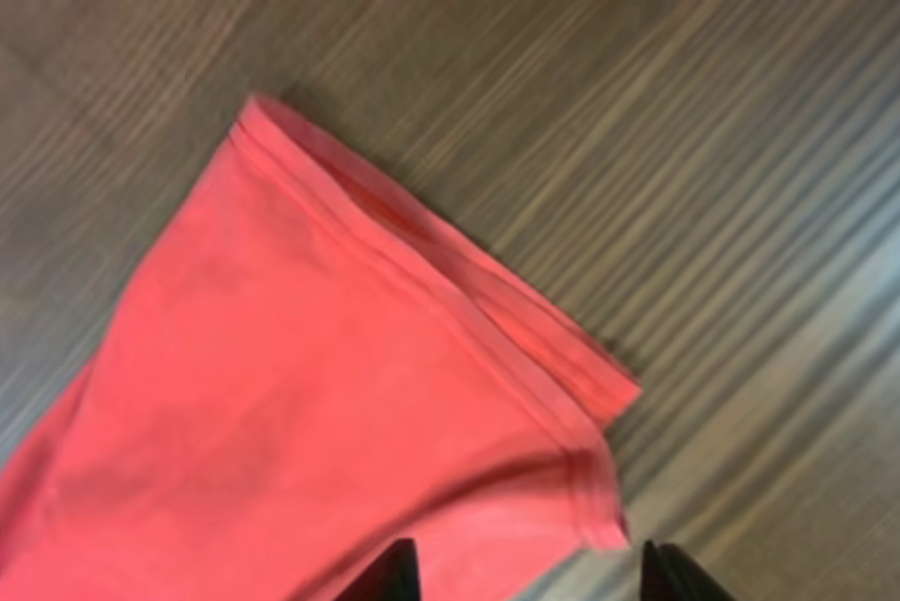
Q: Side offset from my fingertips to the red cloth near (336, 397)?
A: Left by 8.1 centimetres
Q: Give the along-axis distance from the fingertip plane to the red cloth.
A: 13.6 centimetres
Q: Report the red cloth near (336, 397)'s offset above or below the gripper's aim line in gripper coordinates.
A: Down by 4.8 centimetres
